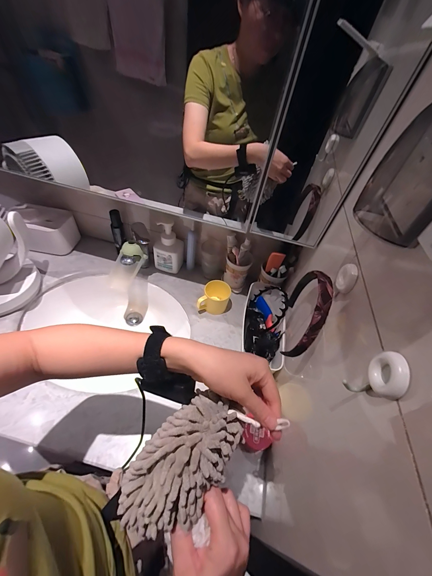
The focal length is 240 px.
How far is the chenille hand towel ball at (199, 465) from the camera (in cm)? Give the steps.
Edge pixels: (229, 401), (132, 534)
Real size ≈ 17.5 cm
Size in pixels = √((229 − 132)² + (534 − 401)²) = 165 px
Distance from the camera = focal length × real size ÷ size in pixels = 240 × 17.5 ÷ 165 = 25.5 cm
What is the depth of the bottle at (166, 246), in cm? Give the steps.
Edge pixels: (169, 219), (166, 272)
Real size ≈ 17.1 cm
Size in pixels = √((169 − 166)² + (272 − 219)²) = 53 px
Distance from the camera = focal length × real size ÷ size in pixels = 240 × 17.1 ÷ 53 = 77.4 cm
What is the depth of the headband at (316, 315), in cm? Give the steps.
Edge pixels: (321, 271), (289, 357)
Real size ≈ 16.6 cm
Size in pixels = √((321 − 289)² + (357 − 271)²) = 92 px
Distance from the camera = focal length × real size ÷ size in pixels = 240 × 16.6 ÷ 92 = 43.3 cm
